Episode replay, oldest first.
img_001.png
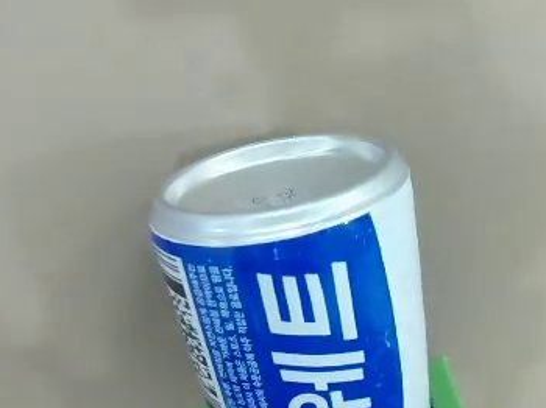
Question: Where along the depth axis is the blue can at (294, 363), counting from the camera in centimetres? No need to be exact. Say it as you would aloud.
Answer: ten centimetres

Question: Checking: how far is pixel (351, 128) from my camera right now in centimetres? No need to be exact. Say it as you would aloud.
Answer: fourteen centimetres

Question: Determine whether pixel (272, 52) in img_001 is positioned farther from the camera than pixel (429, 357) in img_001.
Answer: no

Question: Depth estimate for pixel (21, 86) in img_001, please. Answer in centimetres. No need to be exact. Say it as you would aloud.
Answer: thirteen centimetres

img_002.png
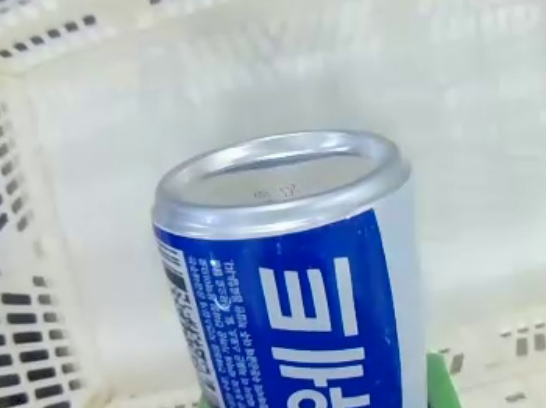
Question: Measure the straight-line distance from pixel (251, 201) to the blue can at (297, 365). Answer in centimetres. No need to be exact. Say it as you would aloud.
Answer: three centimetres

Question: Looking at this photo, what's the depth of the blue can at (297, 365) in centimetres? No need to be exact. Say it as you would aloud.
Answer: ten centimetres

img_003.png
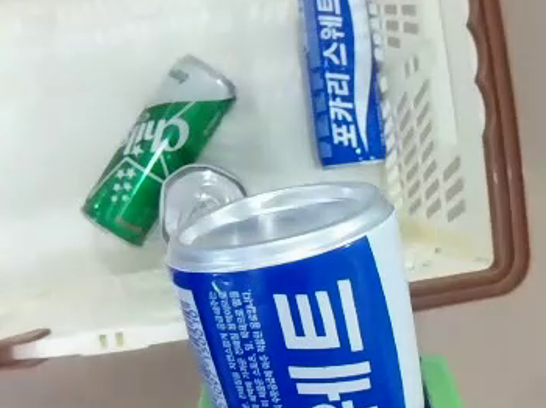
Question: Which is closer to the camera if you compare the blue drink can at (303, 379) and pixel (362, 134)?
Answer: the blue drink can at (303, 379)

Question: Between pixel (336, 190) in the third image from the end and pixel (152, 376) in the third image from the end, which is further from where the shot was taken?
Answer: pixel (152, 376) in the third image from the end

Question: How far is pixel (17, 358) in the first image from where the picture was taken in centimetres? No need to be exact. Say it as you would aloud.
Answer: fifteen centimetres

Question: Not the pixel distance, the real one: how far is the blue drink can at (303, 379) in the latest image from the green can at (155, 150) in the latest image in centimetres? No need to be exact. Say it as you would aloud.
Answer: twenty-nine centimetres

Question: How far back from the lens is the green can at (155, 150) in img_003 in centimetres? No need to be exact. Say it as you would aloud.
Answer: thirty-seven centimetres

